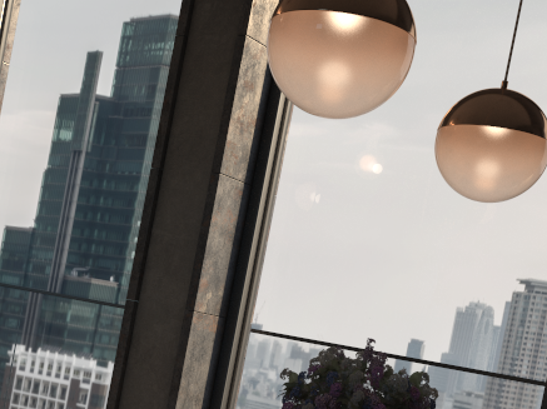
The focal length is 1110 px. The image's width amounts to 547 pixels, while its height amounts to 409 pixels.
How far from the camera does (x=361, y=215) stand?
476 centimetres

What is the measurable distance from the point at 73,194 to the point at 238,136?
3.76 feet

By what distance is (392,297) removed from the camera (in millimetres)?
4611

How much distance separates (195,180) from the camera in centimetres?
491

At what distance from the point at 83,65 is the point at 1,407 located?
182 cm

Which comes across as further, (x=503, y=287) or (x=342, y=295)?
(x=342, y=295)

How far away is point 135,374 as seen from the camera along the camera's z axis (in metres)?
4.87

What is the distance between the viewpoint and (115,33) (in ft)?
18.6

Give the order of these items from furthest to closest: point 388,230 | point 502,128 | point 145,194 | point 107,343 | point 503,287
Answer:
point 107,343 > point 145,194 > point 388,230 > point 503,287 > point 502,128

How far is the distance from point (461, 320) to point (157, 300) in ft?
4.36

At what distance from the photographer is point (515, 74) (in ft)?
14.9

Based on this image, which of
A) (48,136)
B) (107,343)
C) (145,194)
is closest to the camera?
(145,194)

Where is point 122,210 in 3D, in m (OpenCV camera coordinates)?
(-0.74, 0.03, 5.44)

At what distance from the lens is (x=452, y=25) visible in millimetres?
4731

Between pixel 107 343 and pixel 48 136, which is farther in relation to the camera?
pixel 48 136

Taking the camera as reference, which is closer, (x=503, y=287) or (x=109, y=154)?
(x=503, y=287)

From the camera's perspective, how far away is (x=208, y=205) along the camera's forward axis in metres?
4.81

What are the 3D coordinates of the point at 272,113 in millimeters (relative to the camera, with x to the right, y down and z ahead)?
(-11, -399, 5046)

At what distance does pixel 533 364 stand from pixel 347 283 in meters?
0.86

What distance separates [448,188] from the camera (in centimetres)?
459

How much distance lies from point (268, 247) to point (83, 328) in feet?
3.64

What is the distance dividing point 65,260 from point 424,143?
1.95m

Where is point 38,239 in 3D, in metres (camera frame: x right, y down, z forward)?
(-1.22, 0.17, 5.69)
